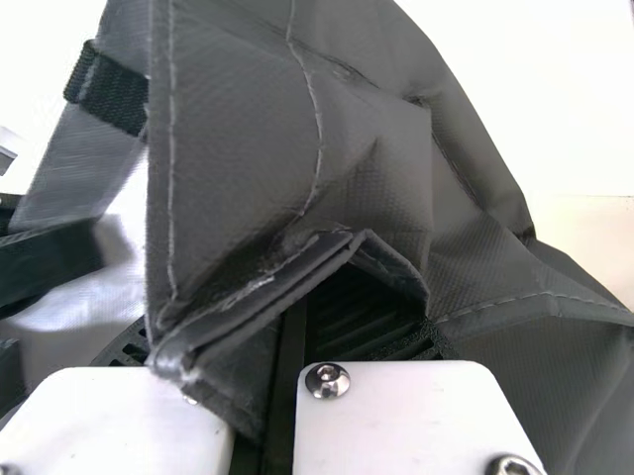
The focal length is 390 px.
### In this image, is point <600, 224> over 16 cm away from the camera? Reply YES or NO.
YES.

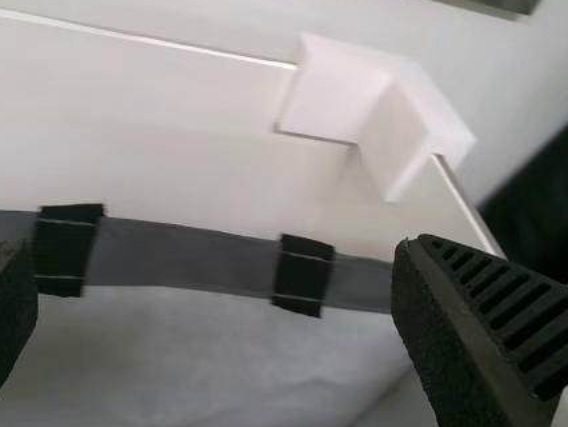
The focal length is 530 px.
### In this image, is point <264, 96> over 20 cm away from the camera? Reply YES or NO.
YES.

